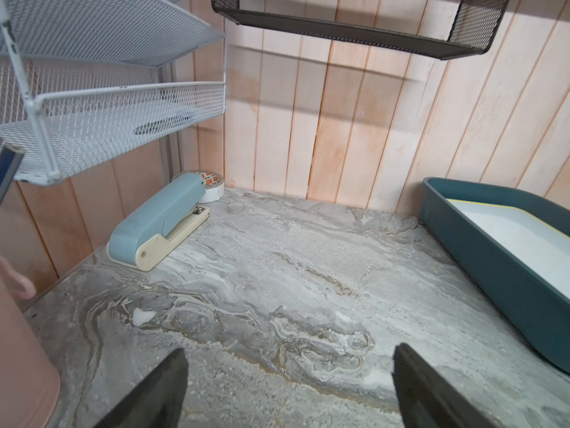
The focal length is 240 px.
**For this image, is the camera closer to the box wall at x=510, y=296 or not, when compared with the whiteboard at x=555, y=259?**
yes

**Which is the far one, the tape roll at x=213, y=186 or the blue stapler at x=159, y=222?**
the tape roll

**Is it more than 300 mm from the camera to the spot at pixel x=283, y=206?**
yes

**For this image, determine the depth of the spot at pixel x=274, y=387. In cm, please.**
Approximately 19.1 cm.

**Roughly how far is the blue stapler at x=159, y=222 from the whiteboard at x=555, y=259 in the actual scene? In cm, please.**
I'd say 56.6 cm.

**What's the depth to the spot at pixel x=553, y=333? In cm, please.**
Roughly 22.1 cm from the viewpoint.

